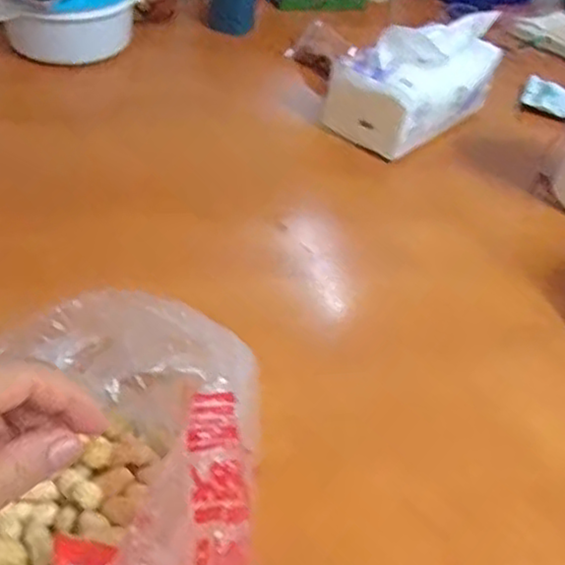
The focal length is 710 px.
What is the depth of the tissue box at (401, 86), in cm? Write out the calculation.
Endpoints: (321, 124), (498, 13)
Actual span: about 20.6 cm
Apparent span = sqrt((498 - 321)^2 + (124 - 13)^2) = 209 px
Distance from the camera = focal length * actual span / apparent span = 710 * 20.6 / 209 = 70.0 cm
